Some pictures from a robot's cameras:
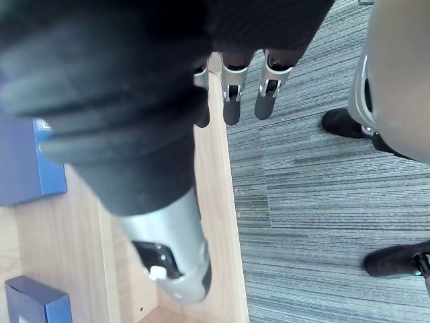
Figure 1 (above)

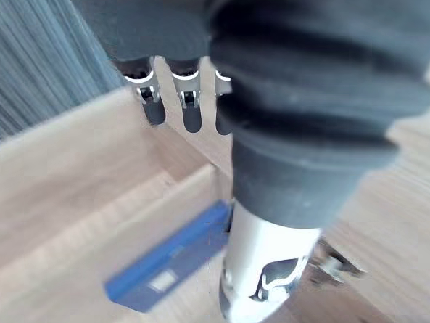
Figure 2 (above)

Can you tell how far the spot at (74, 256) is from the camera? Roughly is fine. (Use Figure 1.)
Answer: From the lens, the spot at (74, 256) is about 35 cm away.
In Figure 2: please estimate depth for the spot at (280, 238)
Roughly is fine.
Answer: The z-distance from the camera to the spot at (280, 238) is 7 cm.
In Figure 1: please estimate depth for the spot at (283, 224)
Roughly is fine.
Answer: The distance between the lens and the spot at (283, 224) is 62 cm.
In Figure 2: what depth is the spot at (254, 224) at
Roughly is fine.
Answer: The spot at (254, 224) lies at roughly 7 cm from the camera.
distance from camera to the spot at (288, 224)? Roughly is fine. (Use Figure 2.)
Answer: The spot at (288, 224) lies at roughly 7 cm from the camera.
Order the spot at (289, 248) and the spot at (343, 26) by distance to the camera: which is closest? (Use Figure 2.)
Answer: In the comparison between the spot at (289, 248) and the spot at (343, 26), the closer to the camera is the spot at (343, 26).
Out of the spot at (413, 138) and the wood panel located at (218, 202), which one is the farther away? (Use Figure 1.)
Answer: Comparing the wood panel located at (218, 202) and the spot at (413, 138), the more distant object is the wood panel located at (218, 202).
